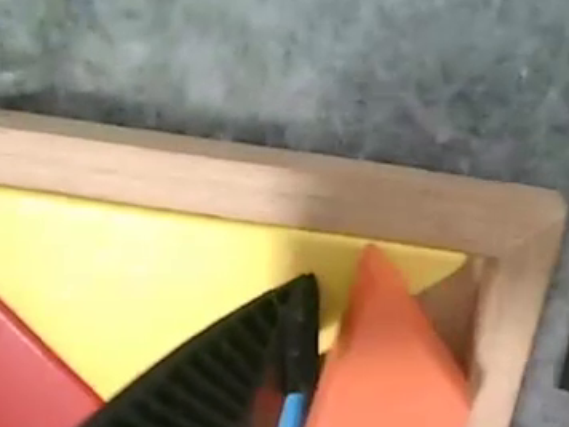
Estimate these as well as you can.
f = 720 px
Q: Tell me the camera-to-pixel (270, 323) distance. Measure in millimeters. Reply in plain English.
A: Pixel (270, 323) is at a depth of 115 millimeters.
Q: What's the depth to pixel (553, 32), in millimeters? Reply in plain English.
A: The distance from the camera to pixel (553, 32) is 108 millimeters.
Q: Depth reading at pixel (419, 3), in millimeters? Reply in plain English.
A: The camera is separated from pixel (419, 3) by 109 millimeters.
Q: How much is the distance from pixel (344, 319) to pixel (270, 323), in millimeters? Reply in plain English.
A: From pixel (344, 319) to pixel (270, 323) it is 18 millimeters.
